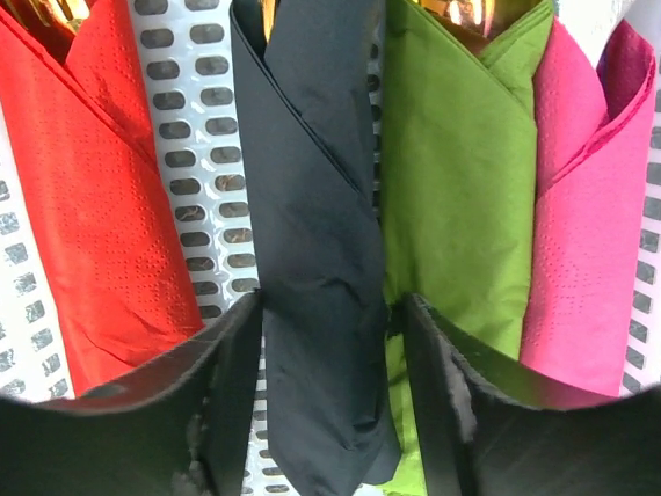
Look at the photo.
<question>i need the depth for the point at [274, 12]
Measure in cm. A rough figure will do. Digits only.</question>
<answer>11</answer>
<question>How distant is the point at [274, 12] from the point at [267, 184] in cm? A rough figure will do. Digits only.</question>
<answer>4</answer>
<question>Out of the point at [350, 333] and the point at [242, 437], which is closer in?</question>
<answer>point at [242, 437]</answer>
